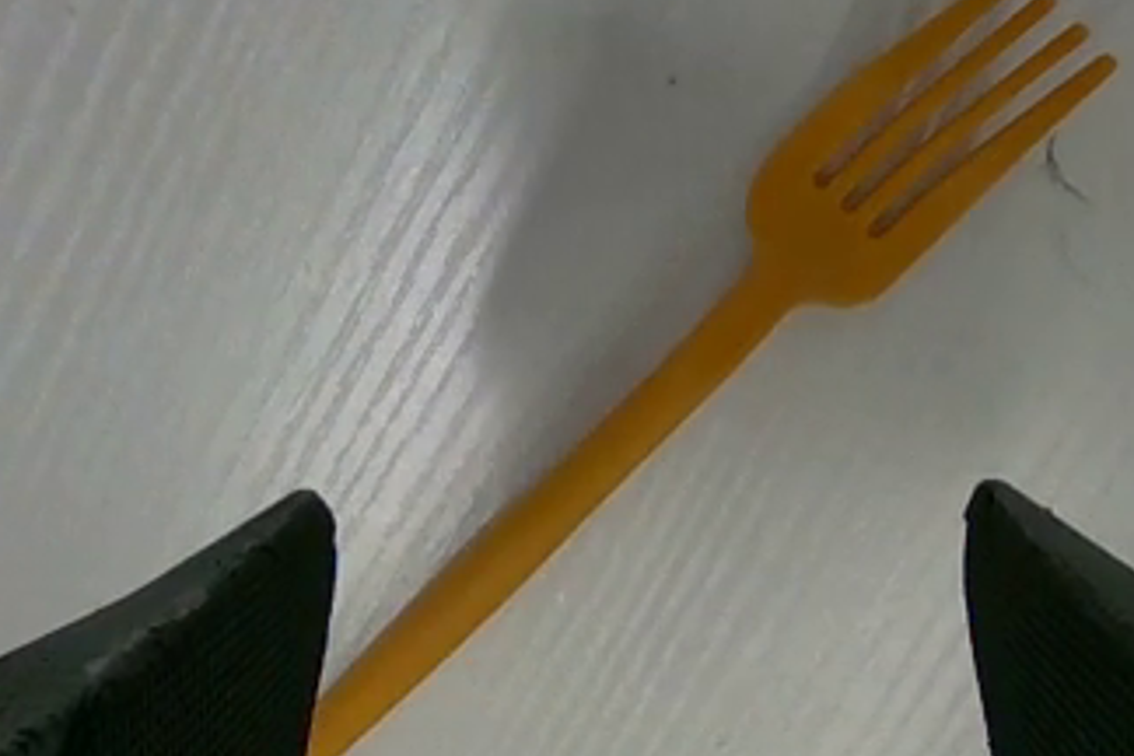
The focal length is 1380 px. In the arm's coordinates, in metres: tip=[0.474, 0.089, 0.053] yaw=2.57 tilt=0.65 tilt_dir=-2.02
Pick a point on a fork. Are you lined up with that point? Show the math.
Fork: pixel (740, 323)
Going straight down, the gripper lands at: (666, 406)
Gap right in the picture ≈ 0.009 m
Gap up in the picture ≈ 0.012 m
Picture right, in the arm's axes = (cos(yaw), sin(yaw)) = (cos(2.57), sin(2.57)) = (-0.841, 0.541)
Picture up, in the arm's axes = (-sin(yaw), cos(yaw)) = (-0.541, -0.841)
Move = gap right × picture right + gap up × picture up = 0.009 × (-0.841, 0.541) + 0.012 × (-0.541, -0.841) = (-0.014, -0.005) m
Target = tip + move = (0.474, 0.089) + (-0.014, -0.005) = (0.460, 0.084) m
Distance to move = √((-0.014)² + (-0.005)²) = 0.015 m
Lined up (within 0.02 m)? 0.015 < 0.02, so yes
